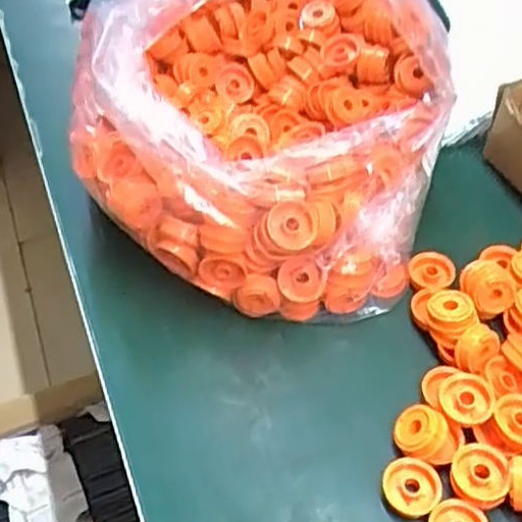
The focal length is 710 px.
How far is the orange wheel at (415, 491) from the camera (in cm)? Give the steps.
Endpoints: (412, 457), (412, 519)
Real span: about 2.8 cm
Span in pixels = 519 - 457 = 62 px
Distance = focal length * real span / span in pixels = 710 * 2.8 / 62 = 32.1 cm
